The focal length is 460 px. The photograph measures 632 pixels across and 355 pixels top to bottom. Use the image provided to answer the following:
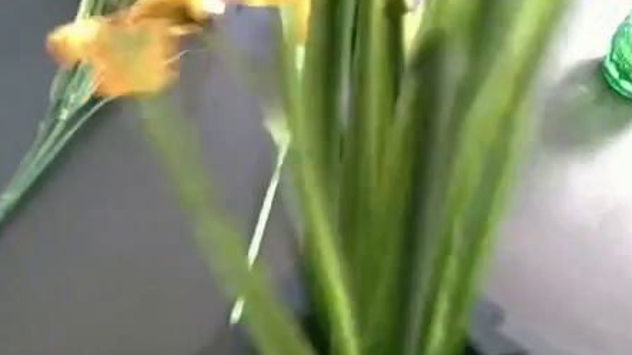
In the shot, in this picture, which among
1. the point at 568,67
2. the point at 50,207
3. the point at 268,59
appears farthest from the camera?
the point at 568,67

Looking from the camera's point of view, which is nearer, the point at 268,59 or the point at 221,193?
the point at 221,193

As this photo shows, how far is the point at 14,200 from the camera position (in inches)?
10.29

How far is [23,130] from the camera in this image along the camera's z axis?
11.12 inches

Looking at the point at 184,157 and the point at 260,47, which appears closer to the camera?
the point at 184,157

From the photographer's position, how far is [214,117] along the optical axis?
1.022 feet

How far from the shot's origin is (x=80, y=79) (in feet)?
0.99

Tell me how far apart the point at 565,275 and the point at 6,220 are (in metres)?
0.34

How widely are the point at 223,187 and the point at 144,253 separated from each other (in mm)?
60

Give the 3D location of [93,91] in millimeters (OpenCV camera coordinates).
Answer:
(-142, -55, 301)

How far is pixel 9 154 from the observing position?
10.77 inches

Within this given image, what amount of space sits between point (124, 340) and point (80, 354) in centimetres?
2.1

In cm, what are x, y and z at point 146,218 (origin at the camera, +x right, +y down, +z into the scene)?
(-9.8, 2.4, 27.1)

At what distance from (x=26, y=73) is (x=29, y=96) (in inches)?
0.72

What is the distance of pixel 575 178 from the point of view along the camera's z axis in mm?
345

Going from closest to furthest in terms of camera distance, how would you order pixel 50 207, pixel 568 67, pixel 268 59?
pixel 50 207
pixel 268 59
pixel 568 67

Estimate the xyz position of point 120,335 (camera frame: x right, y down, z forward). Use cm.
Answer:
(-10.1, 8.2, 23.9)

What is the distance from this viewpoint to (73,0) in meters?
0.34

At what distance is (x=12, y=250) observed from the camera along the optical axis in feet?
0.82

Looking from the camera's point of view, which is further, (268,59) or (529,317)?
(268,59)

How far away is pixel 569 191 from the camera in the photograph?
0.34 metres

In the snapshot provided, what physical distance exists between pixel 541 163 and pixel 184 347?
279 mm

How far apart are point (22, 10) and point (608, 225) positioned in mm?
440
